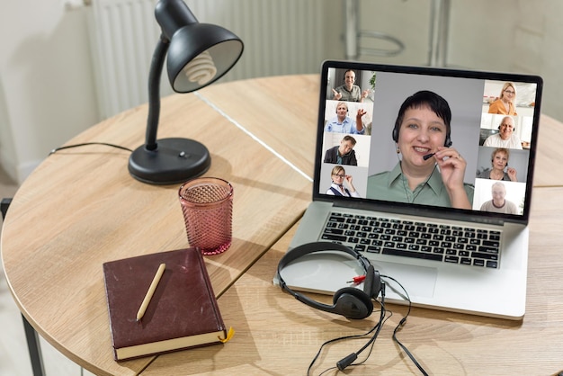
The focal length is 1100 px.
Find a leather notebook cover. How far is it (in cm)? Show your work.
Location: (166, 306)
Edges: (107, 302), (218, 307)
Span in the image = √((218 − 107)² + (307 − 302)²) = 111 px
Real span ≈ 15.3 cm
Distance from the camera = focal length × real span / span in the image = 1100 × 15.3 / 111 = 151.6 cm
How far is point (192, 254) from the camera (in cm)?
162.8
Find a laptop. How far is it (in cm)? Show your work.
Location: (424, 210)
Edges: (412, 67), (437, 308)
Span in the image = √((437 − 412)² + (308 − 67)²) = 242 px
Real span ≈ 36.9 cm
Distance from the camera = focal length × real span / span in the image = 1100 × 36.9 / 242 = 167.7 cm
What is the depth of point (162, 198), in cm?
183.9
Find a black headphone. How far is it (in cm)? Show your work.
Location: (344, 295)
Edges: (283, 255), (372, 302)
Span in the image = √((372 − 283)² + (302 − 255)²) = 101 px
Real span ≈ 13.8 cm
Distance from the camera = focal length × real span / span in the image = 1100 × 13.8 / 101 = 150.3 cm
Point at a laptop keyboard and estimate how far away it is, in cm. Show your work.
Location: (415, 239)
Edges: (325, 227), (499, 248)
Span in the image = √((499 − 325)² + (248 − 227)²) = 175 px
Real span ≈ 26.6 cm
Distance from the camera = focal length × real span / span in the image = 1100 × 26.6 / 175 = 167.2 cm
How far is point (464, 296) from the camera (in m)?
1.543
